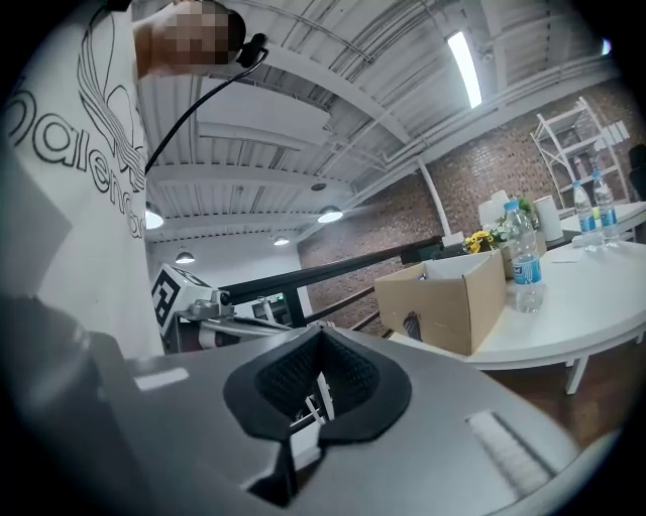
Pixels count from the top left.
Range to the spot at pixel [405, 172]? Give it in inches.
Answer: 103.4 inches
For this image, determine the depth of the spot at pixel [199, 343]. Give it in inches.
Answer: 4.7 inches
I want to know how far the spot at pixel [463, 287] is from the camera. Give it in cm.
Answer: 15.8 centimetres
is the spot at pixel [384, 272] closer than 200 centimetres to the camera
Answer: No
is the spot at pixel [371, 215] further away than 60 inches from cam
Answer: Yes
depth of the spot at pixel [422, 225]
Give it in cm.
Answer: 258.4 centimetres
